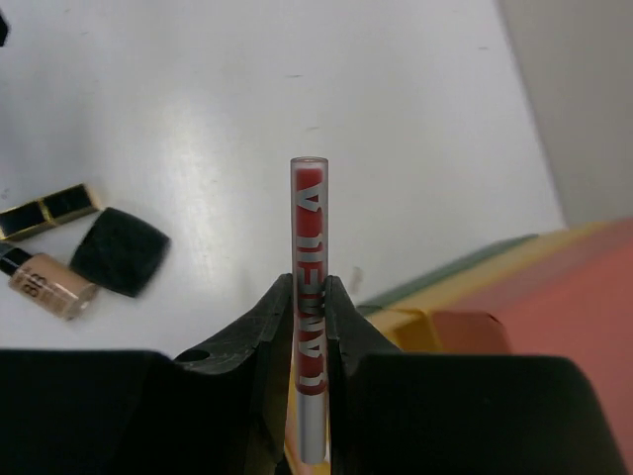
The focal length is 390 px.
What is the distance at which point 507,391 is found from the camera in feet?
0.10

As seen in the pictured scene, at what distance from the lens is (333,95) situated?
17.55 inches

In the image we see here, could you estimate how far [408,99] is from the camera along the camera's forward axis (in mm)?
474

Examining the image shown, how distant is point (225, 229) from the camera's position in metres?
0.39

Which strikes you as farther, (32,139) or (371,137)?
(371,137)

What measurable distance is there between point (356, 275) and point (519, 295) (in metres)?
0.21

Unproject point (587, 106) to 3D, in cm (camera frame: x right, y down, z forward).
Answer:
(31.0, -15.2, 45.5)

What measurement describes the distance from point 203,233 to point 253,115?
0.451ft

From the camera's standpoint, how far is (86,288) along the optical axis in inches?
12.75

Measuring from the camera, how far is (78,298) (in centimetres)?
31.6

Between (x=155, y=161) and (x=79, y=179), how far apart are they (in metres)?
0.07

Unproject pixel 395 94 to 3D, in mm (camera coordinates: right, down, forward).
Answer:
(85, -170, 469)

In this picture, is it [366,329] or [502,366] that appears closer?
[502,366]

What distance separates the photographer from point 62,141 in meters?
0.36

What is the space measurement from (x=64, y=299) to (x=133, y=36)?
0.878 feet

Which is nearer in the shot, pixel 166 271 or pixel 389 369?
pixel 389 369

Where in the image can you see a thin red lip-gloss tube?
[309,217]

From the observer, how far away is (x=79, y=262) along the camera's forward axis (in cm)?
33.0
